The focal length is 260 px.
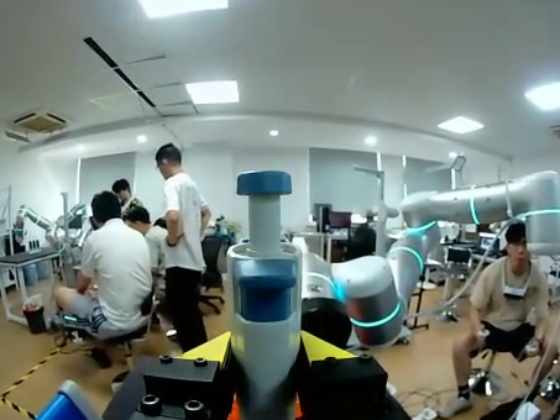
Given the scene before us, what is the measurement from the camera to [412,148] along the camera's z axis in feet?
16.293

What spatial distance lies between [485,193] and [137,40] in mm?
2399

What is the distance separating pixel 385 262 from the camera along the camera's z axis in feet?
1.447

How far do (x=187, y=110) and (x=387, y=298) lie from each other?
377.4 centimetres

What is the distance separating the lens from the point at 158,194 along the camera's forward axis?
5.096m

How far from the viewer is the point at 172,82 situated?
2495 millimetres

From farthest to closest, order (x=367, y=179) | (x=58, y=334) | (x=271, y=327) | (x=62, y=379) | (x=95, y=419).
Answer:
(x=367, y=179), (x=58, y=334), (x=62, y=379), (x=95, y=419), (x=271, y=327)

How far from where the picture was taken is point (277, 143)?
5.260 metres

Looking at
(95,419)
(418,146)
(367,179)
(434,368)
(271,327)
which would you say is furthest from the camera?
(367,179)

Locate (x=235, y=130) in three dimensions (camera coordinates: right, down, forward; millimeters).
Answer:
(-727, -1350, 4234)

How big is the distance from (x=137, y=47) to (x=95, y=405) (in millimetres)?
2749

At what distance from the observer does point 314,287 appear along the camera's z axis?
39.2 cm

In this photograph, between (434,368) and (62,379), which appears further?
(434,368)

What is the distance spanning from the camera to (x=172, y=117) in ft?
11.640

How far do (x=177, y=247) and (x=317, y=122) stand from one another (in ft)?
9.986

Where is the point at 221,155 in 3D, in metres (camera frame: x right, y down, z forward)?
(-1.171, -1.141, 5.213)

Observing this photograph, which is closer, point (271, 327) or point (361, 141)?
point (271, 327)

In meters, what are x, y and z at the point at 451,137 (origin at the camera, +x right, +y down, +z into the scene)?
(3.259, -1.444, 4.085)

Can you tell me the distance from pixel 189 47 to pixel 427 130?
400.1 cm

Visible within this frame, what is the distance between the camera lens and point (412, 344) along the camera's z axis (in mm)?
2017

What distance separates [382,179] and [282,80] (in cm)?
153.6

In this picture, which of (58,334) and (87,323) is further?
(58,334)

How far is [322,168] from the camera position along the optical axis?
5.632 metres
